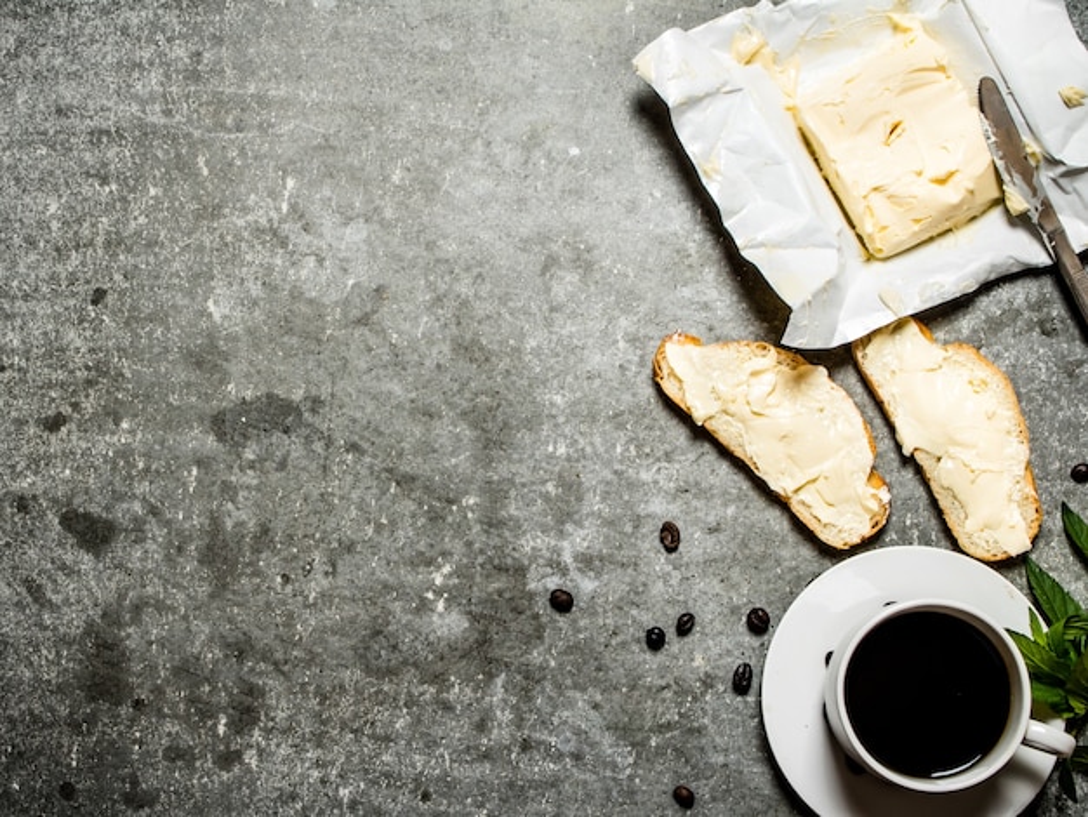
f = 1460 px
Estimate the distance between the camera and the point at x=1045, y=543. [inches]

Roughly 28.3 inches.

Tell me the distance between the camera and the green mint leaf at x=1050, y=593. [inches]

Roughly 27.4 inches.

Work out how far the green mint leaf at x=1050, y=593 is from the white coffee cup at x=934, y=697. [inches]

Roughly 3.9 inches.

At what distance from the camera does the toasted bread slice at x=958, y=435 appear? [inches]

Roughly 27.5 inches.

camera to the white coffee cup distance pls
[inches]

Roughly 25.1 inches.

